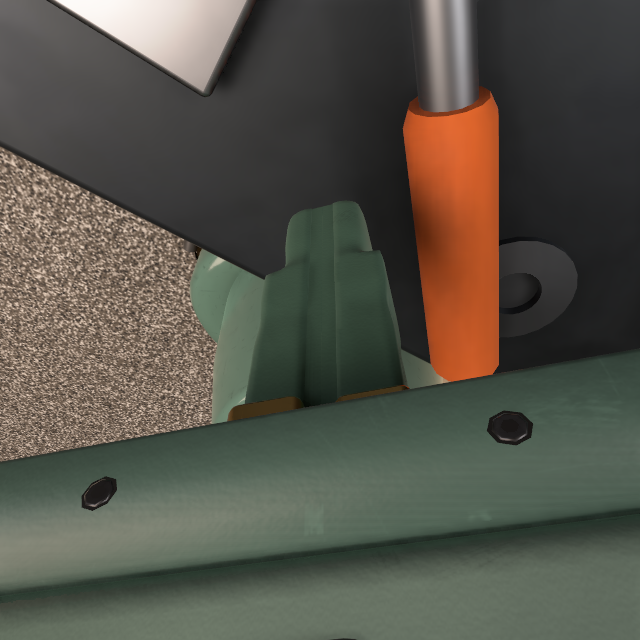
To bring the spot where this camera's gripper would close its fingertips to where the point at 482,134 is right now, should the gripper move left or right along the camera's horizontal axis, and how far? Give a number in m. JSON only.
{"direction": "right", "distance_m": 0.039}

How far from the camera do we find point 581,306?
209 mm

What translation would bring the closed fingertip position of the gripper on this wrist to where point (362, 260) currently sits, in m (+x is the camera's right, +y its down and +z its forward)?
(0.006, 0.011, -0.034)

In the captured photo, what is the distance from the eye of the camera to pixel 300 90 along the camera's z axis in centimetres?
16.0

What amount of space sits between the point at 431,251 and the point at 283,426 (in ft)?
0.362

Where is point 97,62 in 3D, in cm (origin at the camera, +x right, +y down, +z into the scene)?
(-6.6, -7.6, 15.7)

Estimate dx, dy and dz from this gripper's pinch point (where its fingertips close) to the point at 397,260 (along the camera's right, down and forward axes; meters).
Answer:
(0.026, 0.002, 0.048)

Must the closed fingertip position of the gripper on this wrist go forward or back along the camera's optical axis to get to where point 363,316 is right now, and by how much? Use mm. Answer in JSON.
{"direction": "back", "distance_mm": 50}

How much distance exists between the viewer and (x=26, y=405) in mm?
1505

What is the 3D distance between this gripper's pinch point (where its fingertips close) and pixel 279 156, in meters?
0.041

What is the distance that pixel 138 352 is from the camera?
1.354 metres

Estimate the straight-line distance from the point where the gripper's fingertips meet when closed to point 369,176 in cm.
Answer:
3.8

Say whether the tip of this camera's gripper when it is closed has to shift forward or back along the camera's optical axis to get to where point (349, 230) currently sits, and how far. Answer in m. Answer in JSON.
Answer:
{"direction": "back", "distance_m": 0.022}

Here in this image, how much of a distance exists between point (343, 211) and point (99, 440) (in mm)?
1655

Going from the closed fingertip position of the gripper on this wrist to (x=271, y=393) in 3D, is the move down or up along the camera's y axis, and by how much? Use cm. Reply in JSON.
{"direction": "down", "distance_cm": 3.6}

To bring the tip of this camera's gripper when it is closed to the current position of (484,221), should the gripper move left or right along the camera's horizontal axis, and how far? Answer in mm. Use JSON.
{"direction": "right", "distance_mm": 45}

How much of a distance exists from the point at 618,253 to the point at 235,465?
0.180m

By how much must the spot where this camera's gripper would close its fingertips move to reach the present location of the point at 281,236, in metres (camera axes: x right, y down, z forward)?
(-0.017, -0.007, 0.043)

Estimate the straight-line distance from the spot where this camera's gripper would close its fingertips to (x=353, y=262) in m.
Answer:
0.036

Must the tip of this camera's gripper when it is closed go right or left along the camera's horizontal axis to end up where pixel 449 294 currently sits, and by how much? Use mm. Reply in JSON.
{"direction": "right", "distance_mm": 39}
